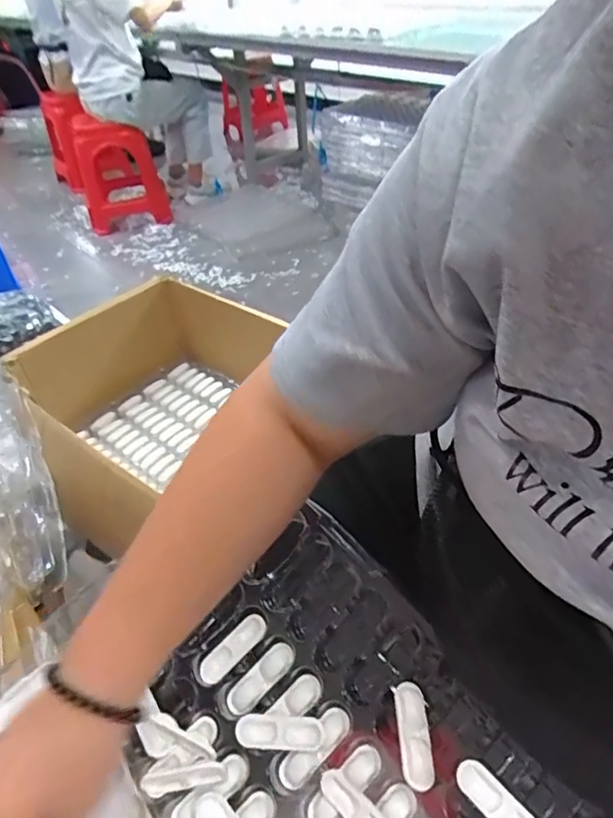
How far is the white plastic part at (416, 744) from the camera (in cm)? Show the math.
Opposite edges: (406, 681), (420, 793)
Actual span ≈ 7.7 cm
Span in the image = √((420 − 406)² + (793 − 681)²) = 113 px
Focal length ≈ 530 px
Depth = focal length × actual span ÷ span in the image = 530 × 7.7 ÷ 113 = 36.1 cm
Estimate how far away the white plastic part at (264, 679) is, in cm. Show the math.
Opposite edges: (291, 648), (229, 712)
Actual span ≈ 7.0 cm
Span in the image = √((291 − 229)² + (712 − 648)²) = 89 px
Depth = focal length × actual span ÷ span in the image = 530 × 7.0 ÷ 89 = 41.7 cm
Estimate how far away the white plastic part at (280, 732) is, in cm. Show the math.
Opposite edges: (235, 731), (324, 734)
Actual span ≈ 6.4 cm
Span in the image = √((324 − 235)² + (734 − 731)²) = 89 px
Depth = focal length × actual span ÷ span in the image = 530 × 6.4 ÷ 89 = 38.1 cm
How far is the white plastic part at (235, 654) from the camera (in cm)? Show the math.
Opposite edges: (200, 681), (263, 619)
Actual span ≈ 7.2 cm
Span in the image = √((263 − 200)² + (681 − 619)²) = 88 px
Depth = focal length × actual span ÷ span in the image = 530 × 7.2 ÷ 88 = 43.4 cm
